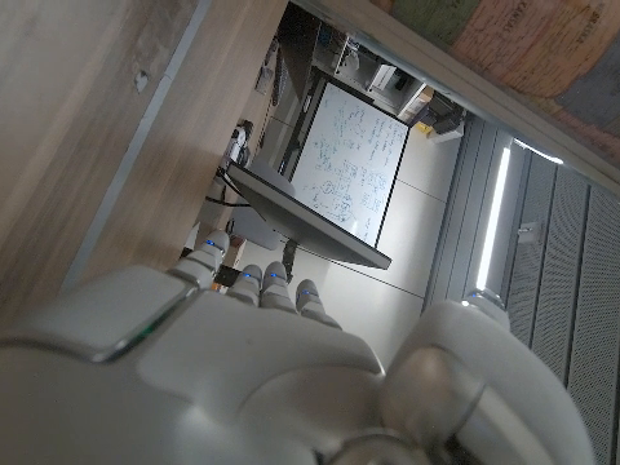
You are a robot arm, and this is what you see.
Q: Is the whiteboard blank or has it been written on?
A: The whiteboard has been written on.
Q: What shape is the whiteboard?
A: Rectangular.
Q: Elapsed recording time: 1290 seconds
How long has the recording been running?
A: 1290 seconds
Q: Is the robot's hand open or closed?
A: It's open.
Q: Determine whether the map @ (x=556, y=65) is located at a distance greater than 0.3 m from the camera. Format: JSON
A: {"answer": false}
